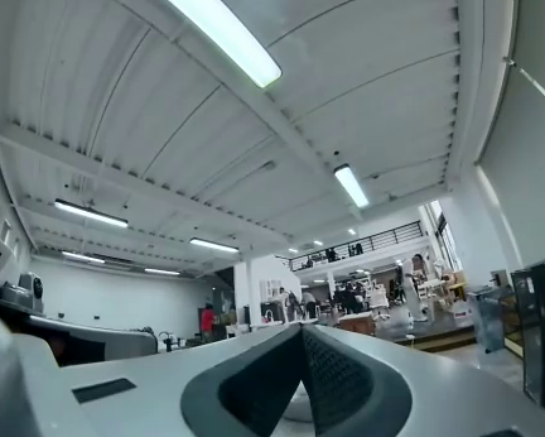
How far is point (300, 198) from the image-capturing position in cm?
312.5

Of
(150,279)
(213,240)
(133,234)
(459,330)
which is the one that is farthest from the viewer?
(150,279)

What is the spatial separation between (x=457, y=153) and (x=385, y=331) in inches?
141.40

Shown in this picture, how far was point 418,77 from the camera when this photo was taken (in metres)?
1.230

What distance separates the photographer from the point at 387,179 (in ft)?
8.948

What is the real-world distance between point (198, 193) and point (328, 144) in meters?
1.907

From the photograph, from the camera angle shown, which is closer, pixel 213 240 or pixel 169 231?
pixel 169 231

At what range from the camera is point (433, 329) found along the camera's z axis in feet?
7.419

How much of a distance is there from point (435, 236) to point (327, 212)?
4399 mm

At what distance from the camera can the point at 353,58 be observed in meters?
1.201

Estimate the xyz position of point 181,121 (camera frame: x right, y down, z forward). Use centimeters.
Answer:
(-88.9, -91.7, 169.6)

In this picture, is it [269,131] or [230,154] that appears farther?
[230,154]

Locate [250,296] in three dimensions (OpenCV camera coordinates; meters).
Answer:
(-0.678, 2.213, 5.253)

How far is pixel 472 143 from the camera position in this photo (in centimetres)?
153.5

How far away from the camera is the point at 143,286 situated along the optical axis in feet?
17.108

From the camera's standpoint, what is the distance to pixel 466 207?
222.9 cm

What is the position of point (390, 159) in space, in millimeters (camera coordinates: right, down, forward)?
(1602, -850, 2283)

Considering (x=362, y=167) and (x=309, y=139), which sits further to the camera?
(x=362, y=167)

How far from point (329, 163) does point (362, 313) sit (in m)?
2.809

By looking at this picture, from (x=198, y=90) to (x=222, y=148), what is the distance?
0.696 meters

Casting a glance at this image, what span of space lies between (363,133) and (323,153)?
20.80 inches

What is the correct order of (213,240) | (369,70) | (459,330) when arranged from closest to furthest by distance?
(369,70) < (459,330) < (213,240)

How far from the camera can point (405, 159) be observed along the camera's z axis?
89.39 inches
